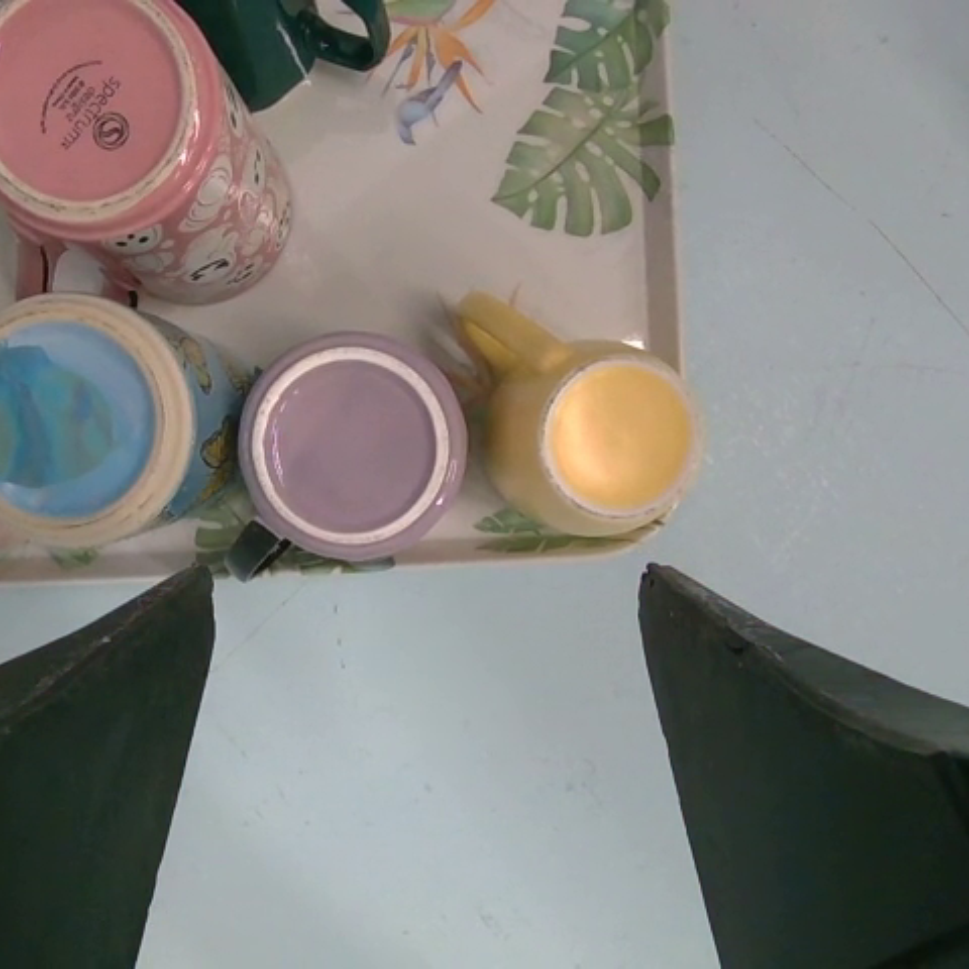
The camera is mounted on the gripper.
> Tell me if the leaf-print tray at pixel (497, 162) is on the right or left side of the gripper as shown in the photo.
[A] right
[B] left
A
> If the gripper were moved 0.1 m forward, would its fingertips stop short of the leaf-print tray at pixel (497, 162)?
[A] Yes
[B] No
A
